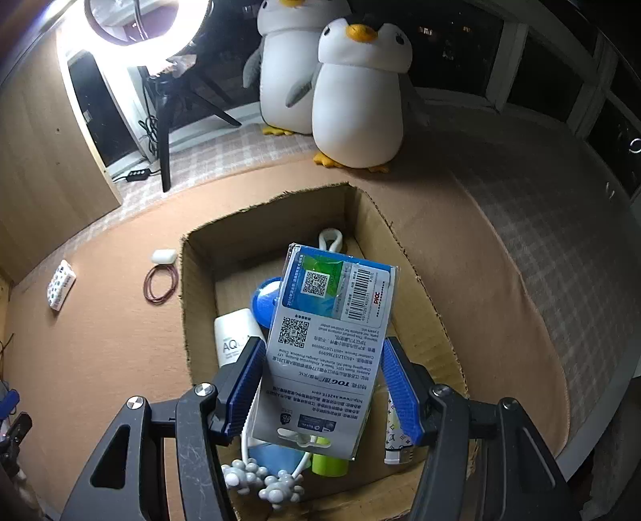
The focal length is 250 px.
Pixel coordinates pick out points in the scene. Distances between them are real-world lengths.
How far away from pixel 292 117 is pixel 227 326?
321 millimetres

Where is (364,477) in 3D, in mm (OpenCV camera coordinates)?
(36, 168, 154)

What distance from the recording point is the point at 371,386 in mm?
110

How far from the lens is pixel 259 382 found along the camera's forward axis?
103mm

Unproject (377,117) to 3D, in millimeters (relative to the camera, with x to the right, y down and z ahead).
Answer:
(62, -178, 228)

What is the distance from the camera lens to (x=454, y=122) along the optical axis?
0.398m

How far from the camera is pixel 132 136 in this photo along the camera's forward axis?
31.1 cm

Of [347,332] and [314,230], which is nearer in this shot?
[347,332]

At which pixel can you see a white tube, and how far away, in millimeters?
[234, 332], 193 millimeters

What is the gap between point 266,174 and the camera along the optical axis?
1.045 feet

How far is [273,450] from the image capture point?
0.142m

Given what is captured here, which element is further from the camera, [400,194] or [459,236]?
[400,194]

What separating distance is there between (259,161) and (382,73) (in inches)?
8.79

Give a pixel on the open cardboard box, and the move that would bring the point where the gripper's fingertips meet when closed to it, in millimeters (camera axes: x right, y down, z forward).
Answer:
[196,304], offset (-107, -14, 61)

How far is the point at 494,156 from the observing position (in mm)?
344

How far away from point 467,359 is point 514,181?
0.342m

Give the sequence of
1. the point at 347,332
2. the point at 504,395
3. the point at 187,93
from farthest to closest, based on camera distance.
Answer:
1. the point at 187,93
2. the point at 504,395
3. the point at 347,332

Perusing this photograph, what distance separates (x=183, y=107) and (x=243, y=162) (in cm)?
23.5

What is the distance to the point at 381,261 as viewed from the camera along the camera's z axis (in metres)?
0.213
